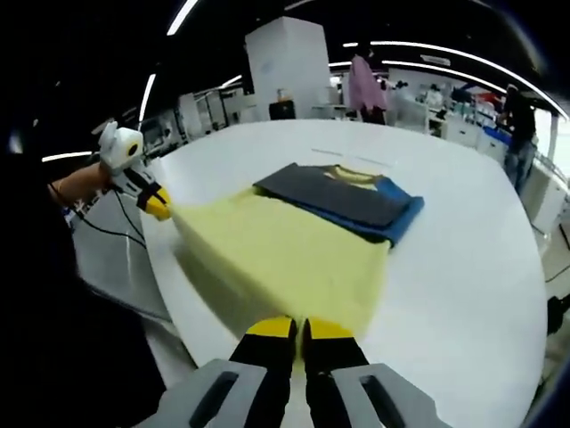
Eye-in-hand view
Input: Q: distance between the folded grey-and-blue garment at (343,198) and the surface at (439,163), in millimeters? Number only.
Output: 389
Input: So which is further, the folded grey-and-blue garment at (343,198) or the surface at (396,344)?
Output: folded grey-and-blue garment at (343,198)
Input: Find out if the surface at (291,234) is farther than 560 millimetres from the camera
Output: no
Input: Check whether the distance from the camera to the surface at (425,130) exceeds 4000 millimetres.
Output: no
